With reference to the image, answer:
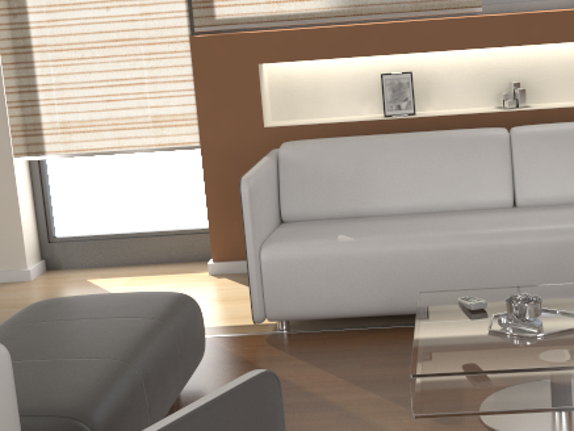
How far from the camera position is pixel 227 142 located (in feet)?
19.3

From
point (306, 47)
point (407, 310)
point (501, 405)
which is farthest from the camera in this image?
point (306, 47)

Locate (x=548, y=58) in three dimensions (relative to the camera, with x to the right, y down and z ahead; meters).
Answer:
(1.33, -0.80, 5.82)

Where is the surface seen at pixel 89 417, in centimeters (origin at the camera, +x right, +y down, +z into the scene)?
(-51, 53, 314)

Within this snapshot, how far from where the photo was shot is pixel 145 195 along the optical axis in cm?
635

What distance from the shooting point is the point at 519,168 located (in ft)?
16.7

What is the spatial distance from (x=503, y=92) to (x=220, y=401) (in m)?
4.08

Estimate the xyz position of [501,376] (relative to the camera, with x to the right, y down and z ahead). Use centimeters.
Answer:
(59, 45, 319)

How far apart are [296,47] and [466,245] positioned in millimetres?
1625

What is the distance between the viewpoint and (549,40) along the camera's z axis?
555 centimetres

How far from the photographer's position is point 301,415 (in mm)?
3852

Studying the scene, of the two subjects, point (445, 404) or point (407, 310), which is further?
point (407, 310)

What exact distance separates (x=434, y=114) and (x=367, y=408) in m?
2.26

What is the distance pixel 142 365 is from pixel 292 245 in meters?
1.29

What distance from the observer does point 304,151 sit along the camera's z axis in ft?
17.3

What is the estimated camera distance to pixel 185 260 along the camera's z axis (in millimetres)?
6348

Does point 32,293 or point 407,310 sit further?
point 32,293

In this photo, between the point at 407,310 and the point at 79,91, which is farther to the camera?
the point at 79,91

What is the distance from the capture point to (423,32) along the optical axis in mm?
5633

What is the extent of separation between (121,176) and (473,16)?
2.07 metres

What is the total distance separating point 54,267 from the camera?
646 cm

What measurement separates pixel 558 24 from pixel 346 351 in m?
2.09

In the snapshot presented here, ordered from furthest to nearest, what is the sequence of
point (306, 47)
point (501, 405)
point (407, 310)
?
point (306, 47) → point (407, 310) → point (501, 405)
